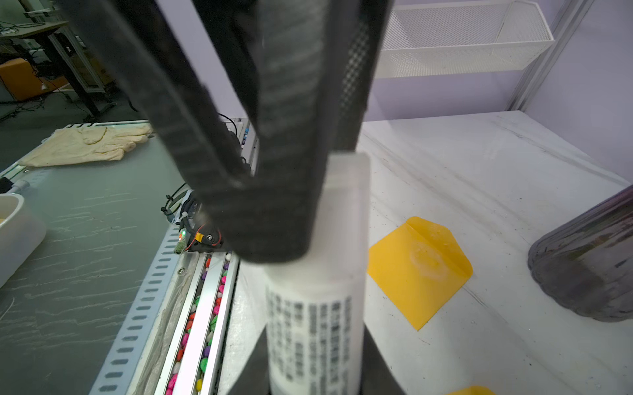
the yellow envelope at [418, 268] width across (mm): 123
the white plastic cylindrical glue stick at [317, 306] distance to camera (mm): 48
